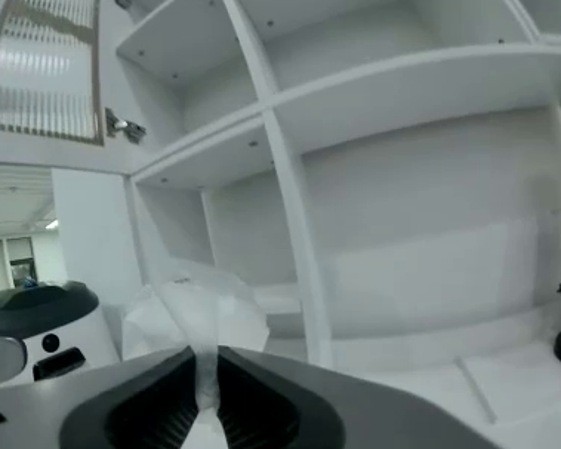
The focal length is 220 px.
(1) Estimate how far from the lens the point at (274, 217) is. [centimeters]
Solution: 45.2 centimeters.
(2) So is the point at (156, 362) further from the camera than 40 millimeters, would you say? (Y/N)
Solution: Y.
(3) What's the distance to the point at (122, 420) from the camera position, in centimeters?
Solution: 4.0 centimeters.
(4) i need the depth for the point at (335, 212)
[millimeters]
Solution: 409 millimeters.
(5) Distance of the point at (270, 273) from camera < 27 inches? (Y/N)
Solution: Y.
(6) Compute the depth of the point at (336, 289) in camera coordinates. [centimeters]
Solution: 41.2 centimeters.
